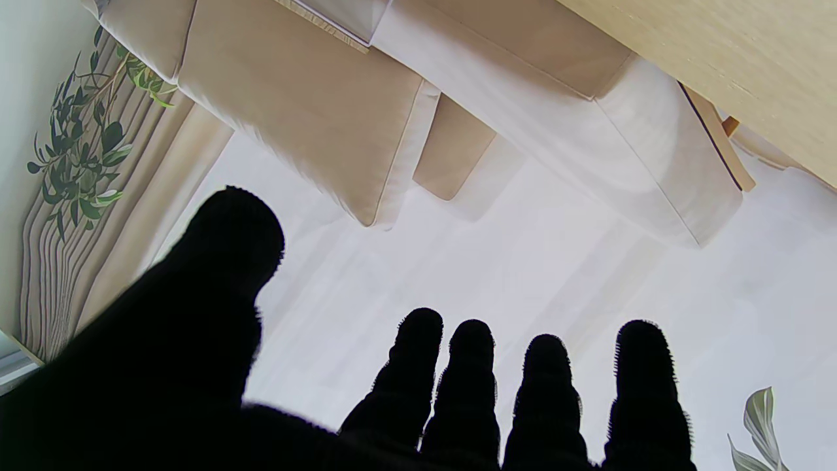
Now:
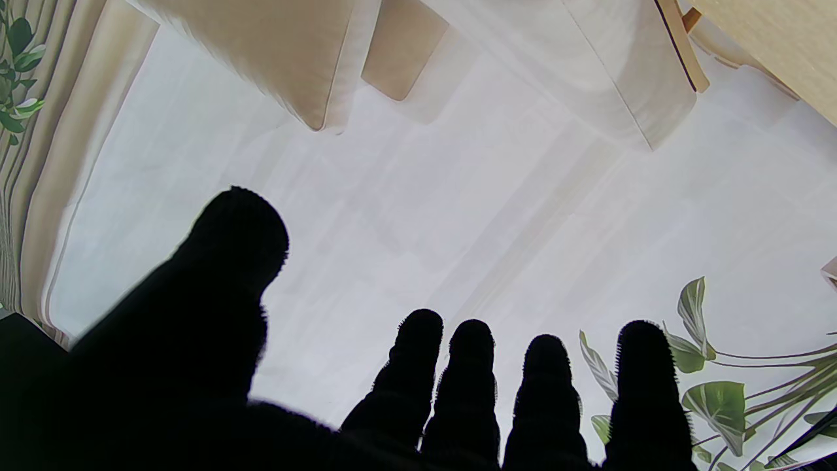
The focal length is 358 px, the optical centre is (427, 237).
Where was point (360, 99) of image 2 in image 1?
[410, 199]
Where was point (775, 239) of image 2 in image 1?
out of view
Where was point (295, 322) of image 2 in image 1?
[332, 410]
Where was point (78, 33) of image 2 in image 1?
[162, 138]
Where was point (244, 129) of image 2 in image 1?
[300, 221]
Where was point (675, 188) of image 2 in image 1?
[730, 288]
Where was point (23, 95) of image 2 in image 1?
[105, 186]
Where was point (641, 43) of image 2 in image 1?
[682, 148]
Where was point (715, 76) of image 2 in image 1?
[761, 176]
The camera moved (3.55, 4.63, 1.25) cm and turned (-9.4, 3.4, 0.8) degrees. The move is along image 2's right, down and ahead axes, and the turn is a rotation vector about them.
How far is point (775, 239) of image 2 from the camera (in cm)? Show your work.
In image 1: out of view, so can't triangulate
Estimated depth ≈ 43.1 cm
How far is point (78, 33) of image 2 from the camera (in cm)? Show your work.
In image 1: (162, 138)
Lens distortion: too large to triangulate
Estimated depth ≈ 49.1 cm
